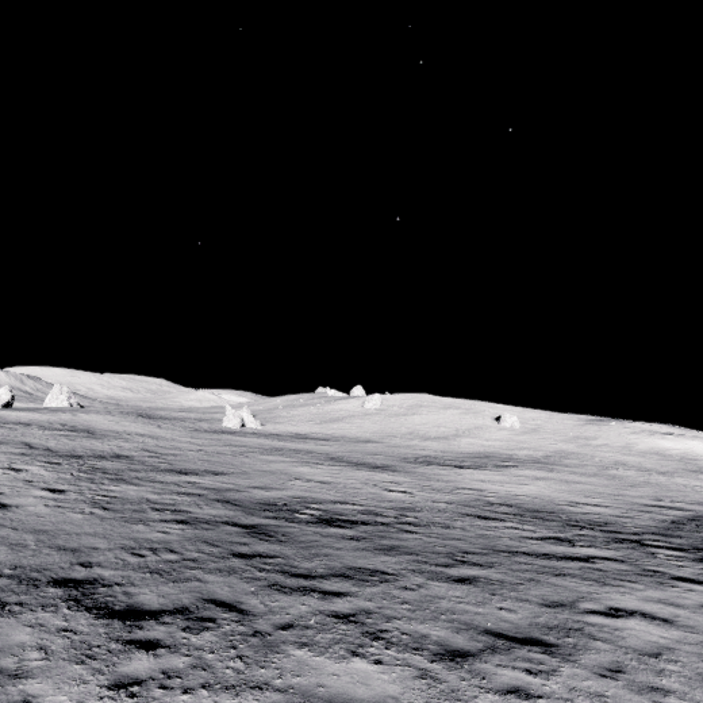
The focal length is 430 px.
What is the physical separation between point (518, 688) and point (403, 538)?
8.27 m

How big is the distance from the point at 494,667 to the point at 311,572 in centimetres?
485

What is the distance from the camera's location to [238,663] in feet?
22.2

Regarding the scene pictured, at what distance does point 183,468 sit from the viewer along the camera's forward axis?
26.2m

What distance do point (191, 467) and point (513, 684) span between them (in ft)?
78.1

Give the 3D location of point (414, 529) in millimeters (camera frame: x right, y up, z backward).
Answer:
(2293, -6735, -16581)

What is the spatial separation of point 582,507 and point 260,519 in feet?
63.5

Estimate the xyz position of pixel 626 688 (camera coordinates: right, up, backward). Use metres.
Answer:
(4.36, -5.41, -7.30)

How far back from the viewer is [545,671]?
7.55 metres

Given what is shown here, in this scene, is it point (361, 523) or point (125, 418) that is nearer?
point (361, 523)

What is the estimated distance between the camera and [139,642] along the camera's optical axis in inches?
275

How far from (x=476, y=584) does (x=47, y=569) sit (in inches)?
398

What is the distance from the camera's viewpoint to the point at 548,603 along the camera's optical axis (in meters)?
10.6

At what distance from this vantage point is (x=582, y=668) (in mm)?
7773

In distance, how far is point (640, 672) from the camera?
7858 mm

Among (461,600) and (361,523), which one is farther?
(361,523)

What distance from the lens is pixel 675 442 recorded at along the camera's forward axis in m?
65.1

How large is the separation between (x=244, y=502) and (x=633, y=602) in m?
13.6

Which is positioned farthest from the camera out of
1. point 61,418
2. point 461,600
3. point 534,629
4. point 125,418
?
point 125,418

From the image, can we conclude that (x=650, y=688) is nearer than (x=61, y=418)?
Yes

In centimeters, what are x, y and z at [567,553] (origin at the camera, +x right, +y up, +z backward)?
(725, -692, -1529)

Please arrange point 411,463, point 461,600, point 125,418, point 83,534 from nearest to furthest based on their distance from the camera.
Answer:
point 461,600 → point 83,534 → point 411,463 → point 125,418

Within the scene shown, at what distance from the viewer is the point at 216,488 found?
68.3ft
